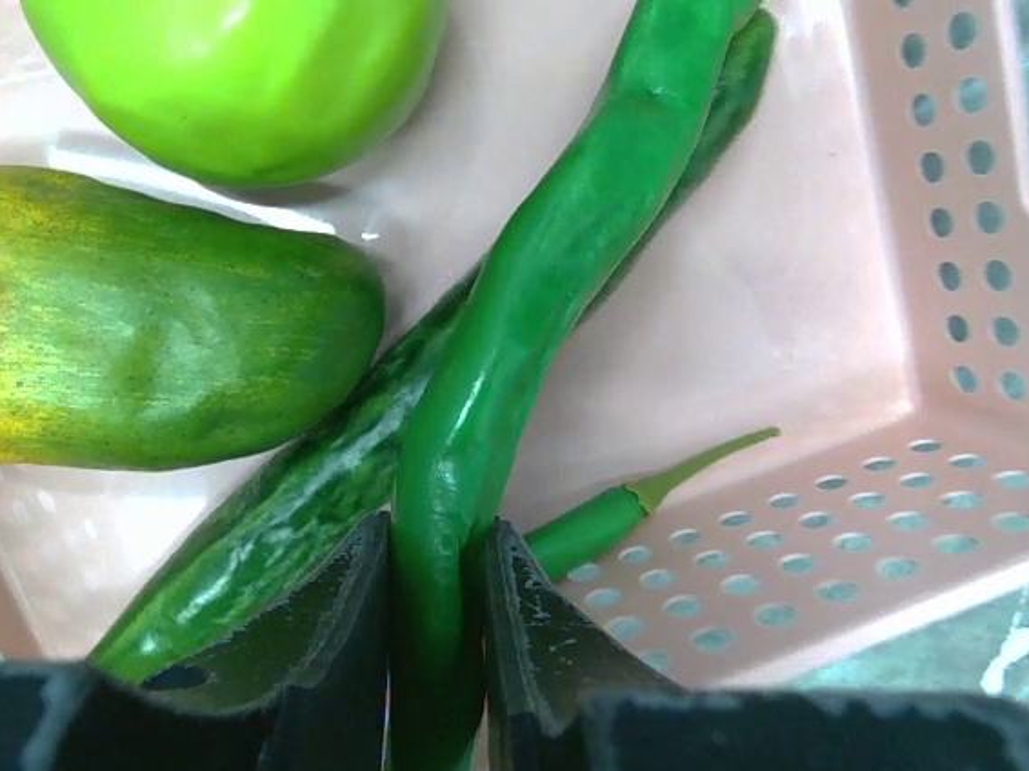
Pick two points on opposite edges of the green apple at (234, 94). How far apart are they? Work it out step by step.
True span: about 6.3 cm
Edge pixels: (79, 94), (420, 94)
Span in pixels = 420 - 79 = 341 px
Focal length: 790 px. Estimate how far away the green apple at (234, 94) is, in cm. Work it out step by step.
Distance from the camera = focal length * true span / span in pixels = 790 * 6.3 / 341 = 14.6 cm
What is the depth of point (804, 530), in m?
0.202
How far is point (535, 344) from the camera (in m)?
0.133
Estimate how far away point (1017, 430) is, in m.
0.201
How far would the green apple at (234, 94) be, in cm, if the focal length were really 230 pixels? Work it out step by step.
Distance from the camera = focal length * true span / span in pixels = 230 * 6.3 / 341 = 4.2 cm
